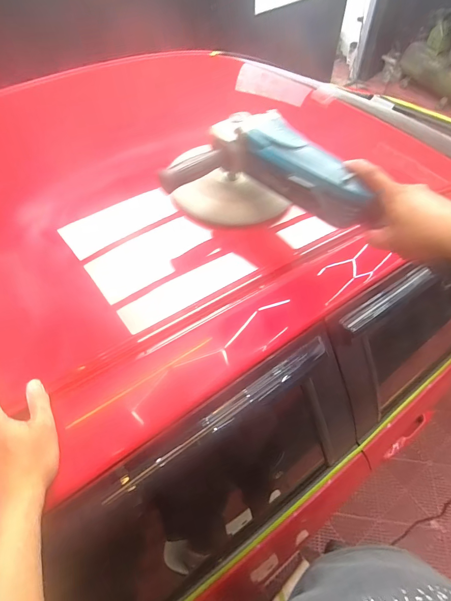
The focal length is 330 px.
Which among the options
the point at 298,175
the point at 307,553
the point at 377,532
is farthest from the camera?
the point at 377,532

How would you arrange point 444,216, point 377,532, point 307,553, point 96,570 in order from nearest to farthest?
point 444,216 < point 96,570 < point 307,553 < point 377,532

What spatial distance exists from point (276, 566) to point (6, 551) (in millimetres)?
1087

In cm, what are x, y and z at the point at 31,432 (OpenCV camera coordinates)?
(-21.2, 14.5, 36.3)

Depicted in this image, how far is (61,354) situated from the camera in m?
0.45

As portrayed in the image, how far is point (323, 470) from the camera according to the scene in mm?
771

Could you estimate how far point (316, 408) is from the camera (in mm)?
602

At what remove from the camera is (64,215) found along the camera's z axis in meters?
0.58

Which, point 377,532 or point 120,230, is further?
point 377,532

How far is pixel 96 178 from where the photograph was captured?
644 millimetres

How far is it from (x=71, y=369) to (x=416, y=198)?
1.558 feet

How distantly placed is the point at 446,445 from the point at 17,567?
80.64 inches

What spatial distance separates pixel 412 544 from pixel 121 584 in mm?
1312

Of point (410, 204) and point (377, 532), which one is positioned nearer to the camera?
point (410, 204)

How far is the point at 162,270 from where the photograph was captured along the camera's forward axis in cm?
62.1

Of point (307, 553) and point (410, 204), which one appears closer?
point (410, 204)

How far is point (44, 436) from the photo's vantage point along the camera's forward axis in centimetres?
36.7

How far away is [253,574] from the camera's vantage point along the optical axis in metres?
1.08

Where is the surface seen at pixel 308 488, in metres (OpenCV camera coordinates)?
(0.190, 0.430, 0.759)

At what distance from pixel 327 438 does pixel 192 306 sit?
1.283 ft

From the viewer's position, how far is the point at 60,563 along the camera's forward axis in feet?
3.12

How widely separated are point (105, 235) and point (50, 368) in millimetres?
252

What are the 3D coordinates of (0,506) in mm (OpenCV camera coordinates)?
(-218, 200, 322)
